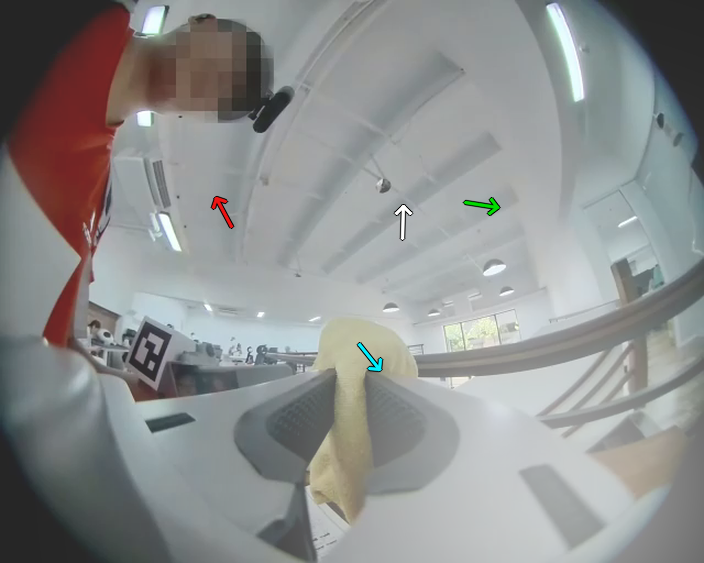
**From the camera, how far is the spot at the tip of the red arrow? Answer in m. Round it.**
2.3 meters

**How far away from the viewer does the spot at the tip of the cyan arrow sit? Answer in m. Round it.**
0.1 meters

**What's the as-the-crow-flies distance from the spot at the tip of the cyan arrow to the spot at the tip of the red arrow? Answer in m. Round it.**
3.7 meters

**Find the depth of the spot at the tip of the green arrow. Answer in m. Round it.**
2.8 meters

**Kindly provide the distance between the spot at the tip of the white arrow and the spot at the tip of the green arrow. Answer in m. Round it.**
2.3 meters

